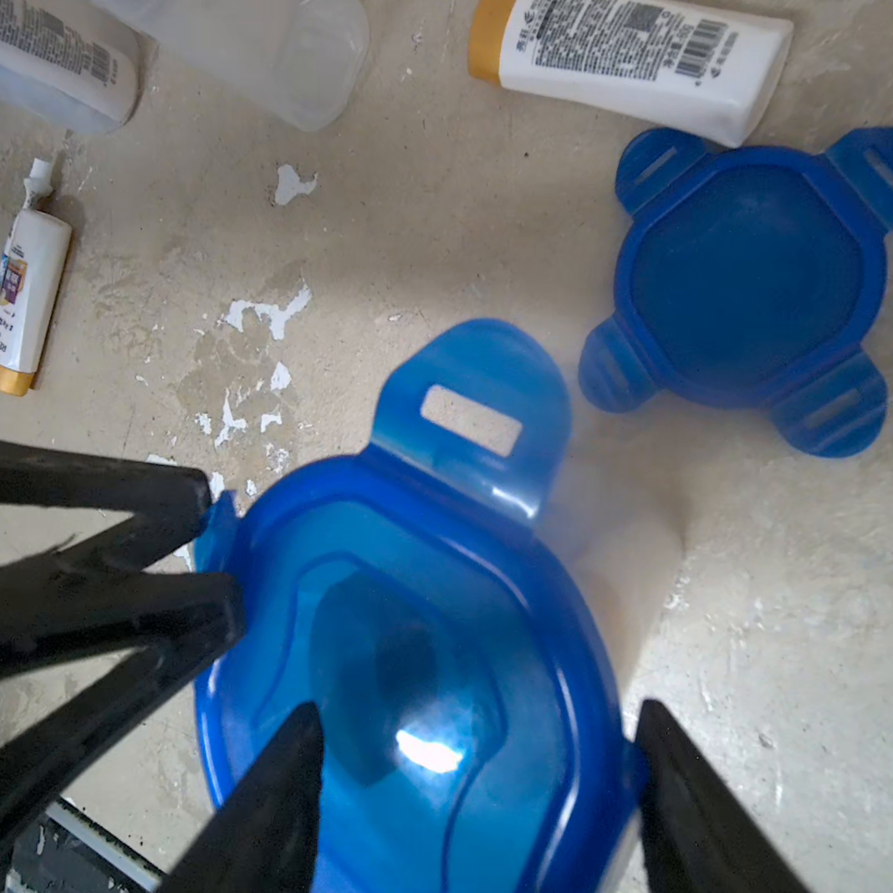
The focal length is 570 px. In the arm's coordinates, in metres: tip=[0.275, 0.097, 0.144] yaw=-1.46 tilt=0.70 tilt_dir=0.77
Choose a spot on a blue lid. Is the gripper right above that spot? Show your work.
Blue lid: at (753, 249)
Spot straight below the gripper: (476, 735)
Offset right in the picture ≈ 0.043 m
Offset up in the picture ≈ 0.112 m
Picture right, in the arm's axes = (cos(yaw), sin(yaw)) = (cos(-1.46), sin(-1.46)) = (0.111, -0.994)
Picture up, in the arm's axes = (-sin(yaw), cos(yaw)) = (0.994, 0.111)
Move = offset right × picture right + offset up × picture up = 0.043 × (0.111, -0.994) + 0.112 × (0.994, 0.111) = (0.116, -0.030) m
Target = tip + move = (0.275, 0.097) + (0.116, -0.030) = (0.391, 0.067) m
Distance to move = √(0.116² + (-0.030)²) = 0.120 m
Lined up (within 0.02 m)? 0.120 ≥ 0.02, so no
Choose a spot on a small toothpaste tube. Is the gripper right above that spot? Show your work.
Small toothpaste tube: at (675, 64)
Spot straight below the gripper: (476, 735)
Offset right in the picture ≈ 0.020 m
Offset up in the picture ≈ 0.168 m
Picture right, in the arm's axes = (cos(yaw), sin(yaw)) = (cos(-1.46), sin(-1.46)) = (0.111, -0.994)
Picture up, in the arm's axes = (-sin(yaw), cos(yaw)) = (0.994, 0.111)
Move = offset right × picture right + offset up × picture up = 0.020 × (0.111, -0.994) + 0.168 × (0.994, 0.111) = (0.169, -0.001) m
Target = tip + move = (0.275, 0.097) + (0.169, -0.001) = (0.444, 0.096) m
Distance to move = √(0.169² + (-0.001)²) = 0.169 m
Lined up (within 0.02 m)? 0.169 ≥ 0.02, so no
